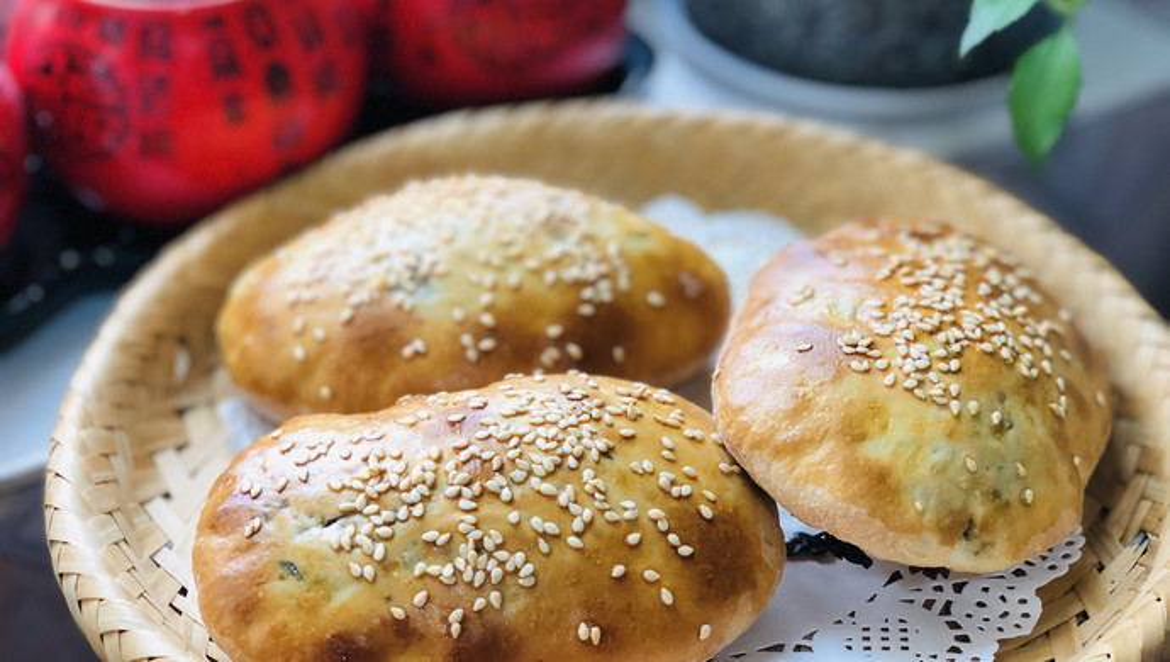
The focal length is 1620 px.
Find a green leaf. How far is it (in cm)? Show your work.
Location: (1043, 92)
Opposite edges: (1030, 158), (1062, 28)
Span in pixels = sqrt((1062 - 1030)**2 + (158 - 28)**2) = 134 px
True span ~ 4.2 cm
Depth = focal length * true span / span in pixels = 1620 * 4.2 / 134 = 50.8 cm
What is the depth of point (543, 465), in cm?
43.8
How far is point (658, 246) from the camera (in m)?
0.528
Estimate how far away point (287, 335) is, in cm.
50.4
